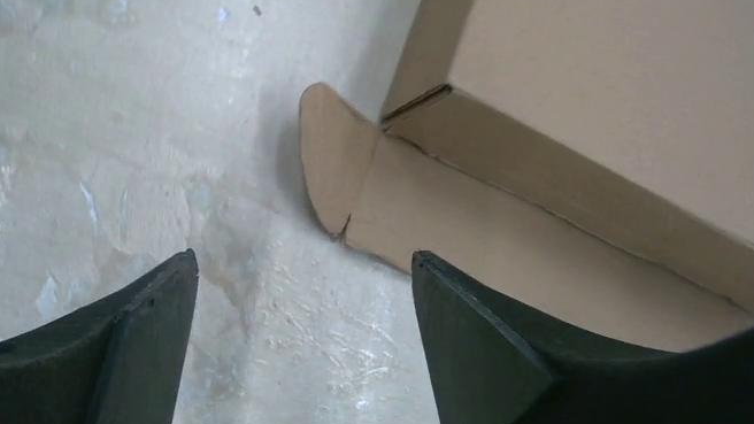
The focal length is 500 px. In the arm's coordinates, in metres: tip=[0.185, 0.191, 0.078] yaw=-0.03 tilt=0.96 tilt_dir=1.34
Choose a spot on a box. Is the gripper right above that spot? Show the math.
Box: at (587, 97)
Going straight down, the gripper lands at: (260, 240)
Error right in the picture ≈ 0.116 m
Error up in the picture ≈ 0.057 m
Picture right, in the arm's axes = (cos(yaw), sin(yaw)) = (cos(-0.03), sin(-0.03)) = (1.000, -0.030)
Picture up, in the arm's axes = (-sin(yaw), cos(yaw)) = (0.030, 1.000)
Move = error right * picture right + error up * picture up = 0.116 * (1.000, -0.030) + 0.057 * (0.030, 1.000) = (0.118, 0.054) m
New position = tip + move = (0.185, 0.191) + (0.118, 0.054) = (0.303, 0.245) m
Length of the move = sqrt(0.118^2 + 0.054^2) = 0.130 m
Lined up (within 0.02 m)? 0.130 >= 0.02, so no
